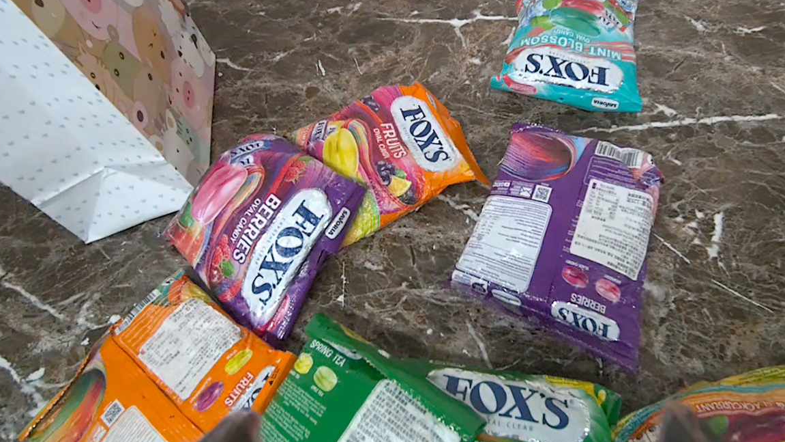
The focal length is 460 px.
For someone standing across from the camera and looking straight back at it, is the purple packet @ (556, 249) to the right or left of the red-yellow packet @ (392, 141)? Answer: left
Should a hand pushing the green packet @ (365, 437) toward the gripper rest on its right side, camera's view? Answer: no
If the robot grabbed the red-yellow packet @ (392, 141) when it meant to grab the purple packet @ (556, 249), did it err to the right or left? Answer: left
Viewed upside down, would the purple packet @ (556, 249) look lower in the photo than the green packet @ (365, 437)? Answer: yes
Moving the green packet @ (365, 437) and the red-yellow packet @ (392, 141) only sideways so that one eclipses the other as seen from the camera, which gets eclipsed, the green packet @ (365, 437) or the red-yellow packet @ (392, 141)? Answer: the red-yellow packet
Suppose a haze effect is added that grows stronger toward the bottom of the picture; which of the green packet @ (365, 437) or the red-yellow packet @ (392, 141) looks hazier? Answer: the green packet
